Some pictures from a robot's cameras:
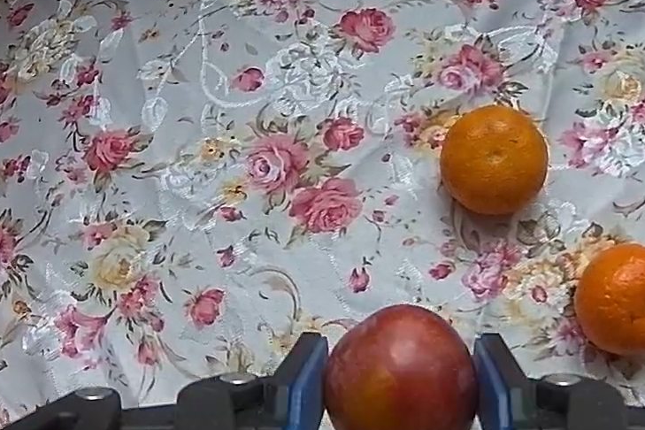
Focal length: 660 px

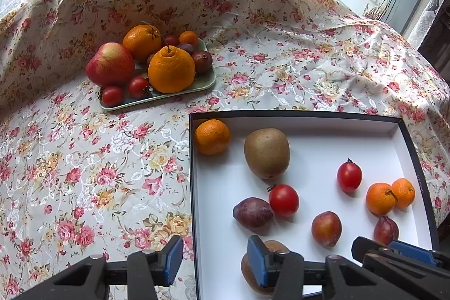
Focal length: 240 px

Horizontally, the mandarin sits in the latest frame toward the right.
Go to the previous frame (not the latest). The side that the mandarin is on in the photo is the right.
